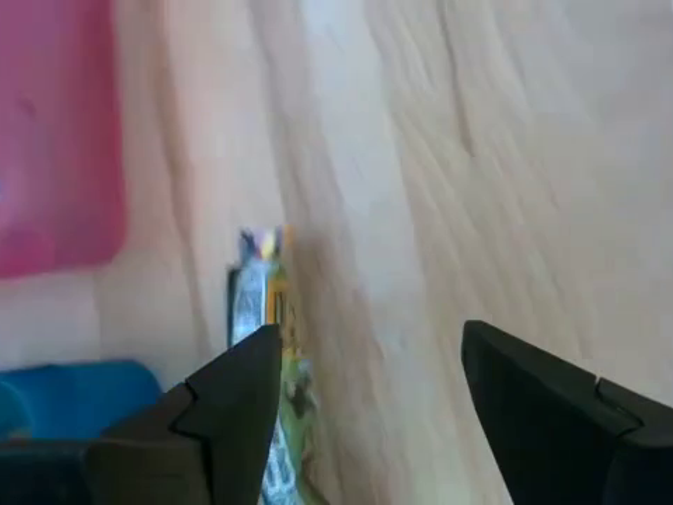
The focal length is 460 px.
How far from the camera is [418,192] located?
0.152m

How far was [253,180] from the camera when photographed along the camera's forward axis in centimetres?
16.5

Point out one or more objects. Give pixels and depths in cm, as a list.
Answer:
- bar (260, 302): 14.5 cm

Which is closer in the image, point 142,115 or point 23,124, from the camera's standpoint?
point 23,124

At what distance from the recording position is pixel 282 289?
15.0 centimetres

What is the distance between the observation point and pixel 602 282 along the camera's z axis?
0.139m

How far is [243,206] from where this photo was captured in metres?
0.166

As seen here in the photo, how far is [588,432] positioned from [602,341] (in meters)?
0.087

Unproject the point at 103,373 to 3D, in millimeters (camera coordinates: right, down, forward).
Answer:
(-83, 43, 158)

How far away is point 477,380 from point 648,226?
3.19 inches

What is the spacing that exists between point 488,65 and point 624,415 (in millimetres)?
119

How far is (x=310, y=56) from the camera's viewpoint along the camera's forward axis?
0.528 feet

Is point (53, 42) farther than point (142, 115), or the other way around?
point (142, 115)

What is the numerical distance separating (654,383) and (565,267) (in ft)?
0.138

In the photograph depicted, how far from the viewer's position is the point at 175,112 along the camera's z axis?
0.173 metres

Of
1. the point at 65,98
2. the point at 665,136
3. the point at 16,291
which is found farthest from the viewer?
the point at 16,291

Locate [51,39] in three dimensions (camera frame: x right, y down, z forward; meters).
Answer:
(-0.099, -0.073, 0.154)

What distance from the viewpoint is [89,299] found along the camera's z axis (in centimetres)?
18.1
